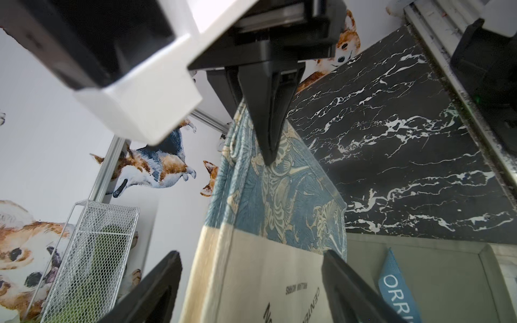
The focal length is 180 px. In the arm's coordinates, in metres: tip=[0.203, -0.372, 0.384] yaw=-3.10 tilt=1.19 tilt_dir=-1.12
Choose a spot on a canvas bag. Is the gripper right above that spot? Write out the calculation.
Canvas bag: at (268, 218)
Going straight down, the gripper lands at: (396, 270)
Gap right in the picture ≈ -0.010 m
Gap up in the picture ≈ 0.026 m
Picture right, in the arm's axes = (cos(yaw), sin(yaw)) = (cos(-3.10), sin(-3.10)) = (-0.999, -0.042)
Picture up, in the arm's axes = (-sin(yaw), cos(yaw)) = (0.042, -0.999)
Move = gap right · picture right + gap up · picture up = -0.010 · (-0.999, -0.042) + 0.026 · (0.042, -0.999) = (0.011, -0.026) m
Goal = tip + move = (0.203, -0.372) + (0.011, -0.026) = (0.214, -0.398) m
Length of the move = √(0.011² + (-0.026)²) = 0.028 m
Lined up (within 0.02 m)? 0.028 ≥ 0.02, so no
